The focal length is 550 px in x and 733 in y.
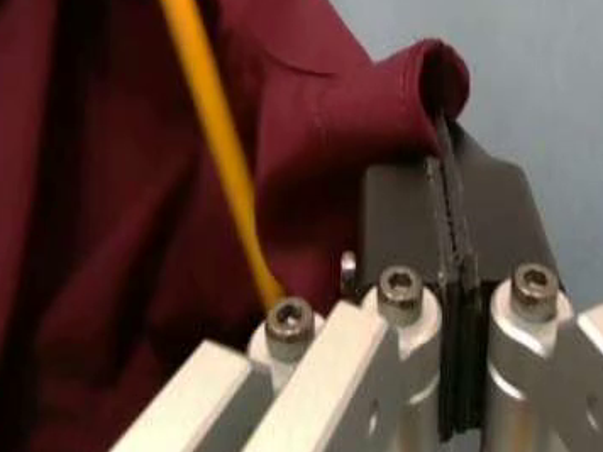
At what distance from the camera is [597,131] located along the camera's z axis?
48.8 cm

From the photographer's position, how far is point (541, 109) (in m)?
0.515

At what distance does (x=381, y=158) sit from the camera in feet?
0.414

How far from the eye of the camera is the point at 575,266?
54.7 centimetres

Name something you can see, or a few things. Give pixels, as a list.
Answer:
- shirt (348, 114)

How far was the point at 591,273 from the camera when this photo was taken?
539 mm

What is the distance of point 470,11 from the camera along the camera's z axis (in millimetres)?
528

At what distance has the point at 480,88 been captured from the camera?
0.544m

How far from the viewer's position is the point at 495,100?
0.542m

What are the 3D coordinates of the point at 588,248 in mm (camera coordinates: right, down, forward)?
(290, 18, 532)
